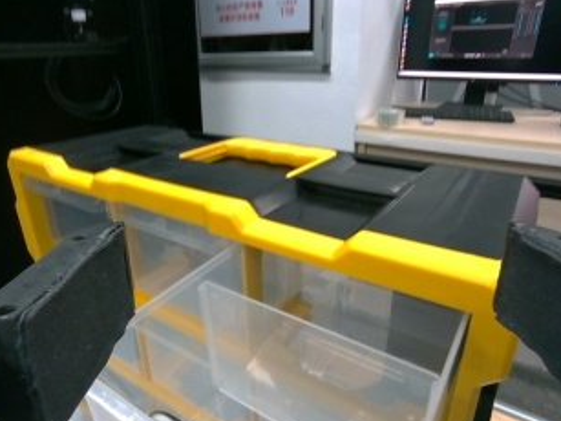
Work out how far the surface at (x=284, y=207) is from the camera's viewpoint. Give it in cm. Approximately 23.0 centimetres.
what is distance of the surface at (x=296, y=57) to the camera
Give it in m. 1.373 metres or so.
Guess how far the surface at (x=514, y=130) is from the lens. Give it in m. 1.251 metres, roughly.
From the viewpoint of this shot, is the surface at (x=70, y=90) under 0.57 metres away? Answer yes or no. No
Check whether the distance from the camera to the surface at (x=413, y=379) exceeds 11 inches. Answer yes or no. No
